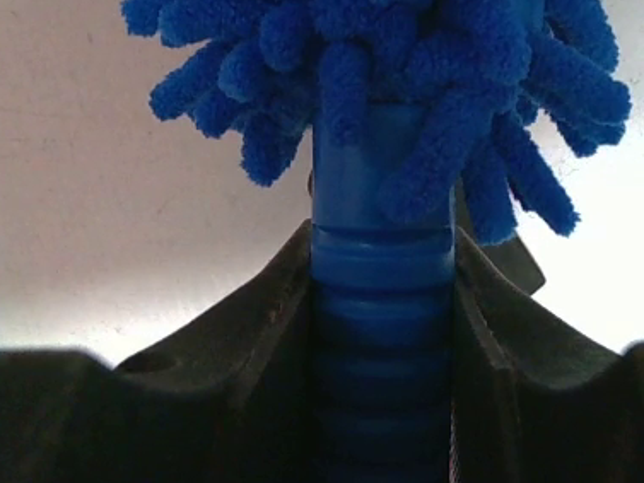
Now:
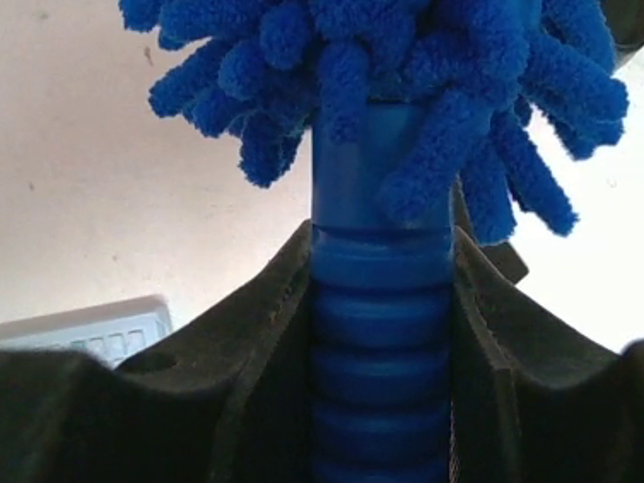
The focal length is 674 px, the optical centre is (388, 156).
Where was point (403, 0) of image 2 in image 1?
moved
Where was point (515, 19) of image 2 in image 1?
moved
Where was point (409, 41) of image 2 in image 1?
moved
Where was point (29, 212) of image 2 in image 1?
out of view
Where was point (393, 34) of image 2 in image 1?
moved
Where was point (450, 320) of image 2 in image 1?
on the gripper
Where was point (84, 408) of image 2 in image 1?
on the gripper
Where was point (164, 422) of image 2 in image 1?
on the gripper
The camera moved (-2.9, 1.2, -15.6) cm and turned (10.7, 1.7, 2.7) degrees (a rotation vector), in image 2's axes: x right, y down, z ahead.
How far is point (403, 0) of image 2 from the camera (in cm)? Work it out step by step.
Same point in image 1: it moved, so can't triangulate
Depth ≈ 9.6 cm
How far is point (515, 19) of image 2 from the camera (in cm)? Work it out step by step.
Same point in image 1: it moved, so can't triangulate
Depth ≈ 9.5 cm
